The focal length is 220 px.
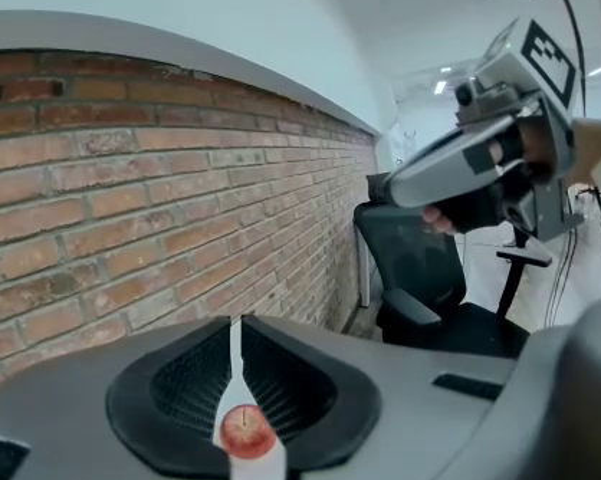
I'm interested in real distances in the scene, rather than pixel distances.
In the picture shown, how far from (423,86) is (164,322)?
566.3cm

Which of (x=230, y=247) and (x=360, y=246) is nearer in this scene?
(x=230, y=247)

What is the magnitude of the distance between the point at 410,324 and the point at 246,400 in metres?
0.436

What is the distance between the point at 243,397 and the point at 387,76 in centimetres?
340.6

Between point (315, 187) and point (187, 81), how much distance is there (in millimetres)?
724

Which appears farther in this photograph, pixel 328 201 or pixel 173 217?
pixel 328 201

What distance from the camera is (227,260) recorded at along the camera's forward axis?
0.543 metres

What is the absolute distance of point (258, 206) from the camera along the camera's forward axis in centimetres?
65.0

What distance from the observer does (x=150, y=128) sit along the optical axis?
33.3 centimetres

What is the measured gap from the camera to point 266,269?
69.4cm

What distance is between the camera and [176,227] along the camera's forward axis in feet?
1.331

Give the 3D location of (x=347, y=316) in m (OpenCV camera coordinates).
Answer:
(0.338, 0.537, 1.539)

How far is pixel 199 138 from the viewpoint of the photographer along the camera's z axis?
44.6 centimetres

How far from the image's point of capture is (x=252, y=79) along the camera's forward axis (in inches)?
20.30

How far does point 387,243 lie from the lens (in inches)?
40.03

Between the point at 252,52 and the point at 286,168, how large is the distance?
0.433 metres

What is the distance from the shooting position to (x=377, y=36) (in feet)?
7.293

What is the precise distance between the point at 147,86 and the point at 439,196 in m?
0.529

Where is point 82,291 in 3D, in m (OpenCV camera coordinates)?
(-0.350, 0.099, 0.241)

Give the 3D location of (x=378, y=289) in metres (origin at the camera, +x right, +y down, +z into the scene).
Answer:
(0.733, 0.459, 2.051)

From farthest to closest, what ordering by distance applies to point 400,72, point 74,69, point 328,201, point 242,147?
point 400,72 → point 328,201 → point 242,147 → point 74,69

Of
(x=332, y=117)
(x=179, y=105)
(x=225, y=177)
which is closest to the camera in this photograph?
(x=179, y=105)

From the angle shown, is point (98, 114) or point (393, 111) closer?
point (98, 114)
